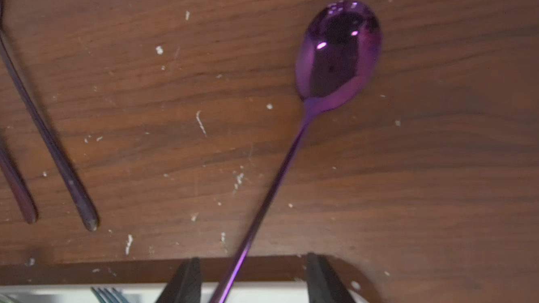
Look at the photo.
Relative to my fingertips, how far to the side is the spoon seen at (x=339, y=51) (metres)? Format: JSON Positive means right. -> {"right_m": 0.049}
From the fingertips, how far forward (along the gripper axis) is the spoon seen at (x=339, y=51) (metres)? Format: JSON -> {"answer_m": 0.071}
In the robot's wrist image, does the tool tip move up or down to aim at the spoon seen at (x=339, y=51)? Format: JSON -> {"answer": "up"}
